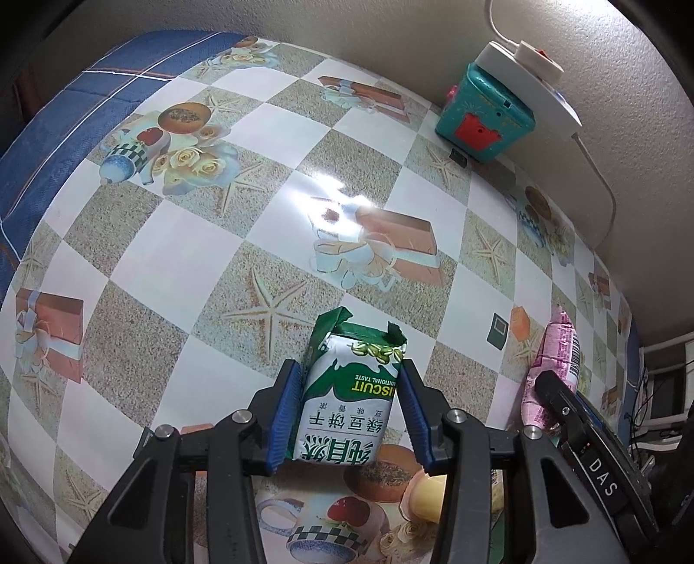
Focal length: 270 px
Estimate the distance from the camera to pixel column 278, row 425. approx. 7.5 cm
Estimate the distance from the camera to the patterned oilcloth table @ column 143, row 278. approx. 11.9 cm
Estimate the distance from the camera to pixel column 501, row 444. approx. 6.3 cm
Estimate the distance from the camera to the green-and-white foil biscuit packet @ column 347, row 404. approx. 10.1 cm
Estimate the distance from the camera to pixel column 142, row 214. approx. 12.6 cm
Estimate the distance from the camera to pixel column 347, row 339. approx. 10.8 cm
